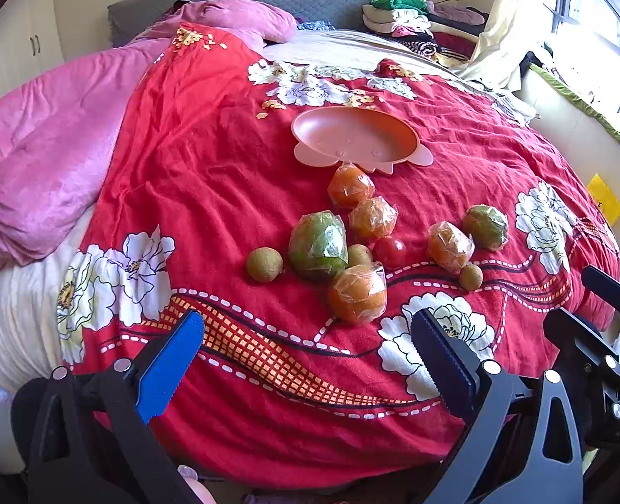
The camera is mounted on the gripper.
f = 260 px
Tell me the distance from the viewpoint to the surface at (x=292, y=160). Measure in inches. 10.2 in
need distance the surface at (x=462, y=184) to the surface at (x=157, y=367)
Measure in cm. 31.2 cm
